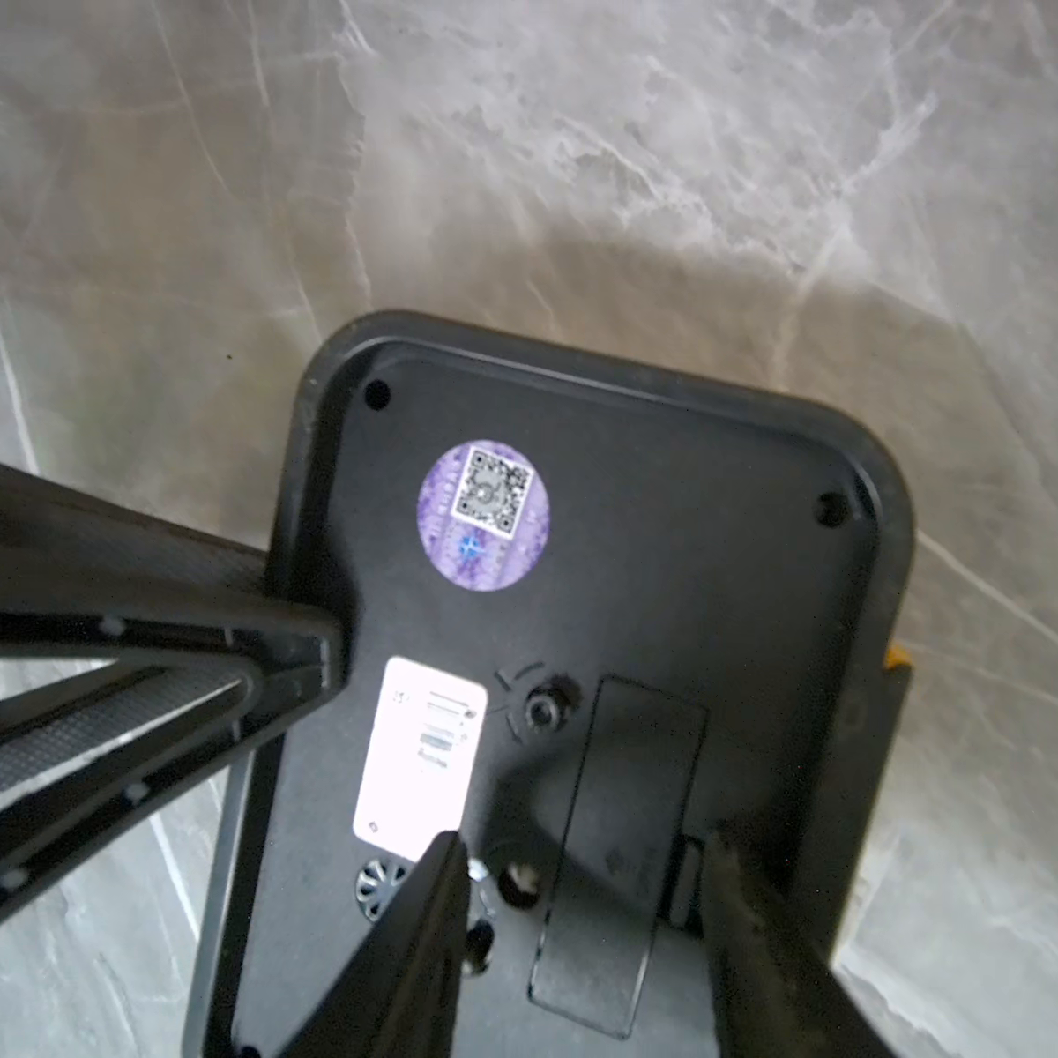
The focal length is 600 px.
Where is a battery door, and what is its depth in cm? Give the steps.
Pixel: (619, 825)
Endpoints: (562, 845), (669, 872)
Apparent span = √((669 − 562)² + (872 − 845)²) = 110 px
Real span ≈ 1.8 cm
Distance = focal length × real span ÷ apparent span = 600 × 1.8 ÷ 110 = 9.8 cm
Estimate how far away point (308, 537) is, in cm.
10.4
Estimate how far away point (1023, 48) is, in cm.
11.2
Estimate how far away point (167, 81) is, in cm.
14.8
